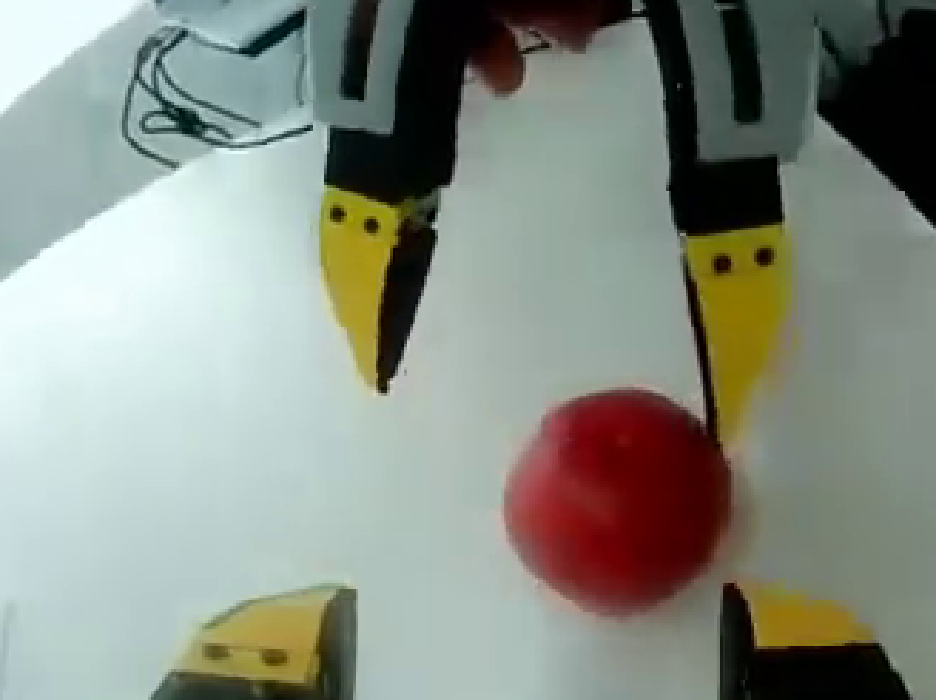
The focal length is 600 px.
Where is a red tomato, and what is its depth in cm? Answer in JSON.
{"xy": [618, 488], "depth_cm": 16.1}
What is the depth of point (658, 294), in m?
0.265
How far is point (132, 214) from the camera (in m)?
0.508
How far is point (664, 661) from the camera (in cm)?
17.2
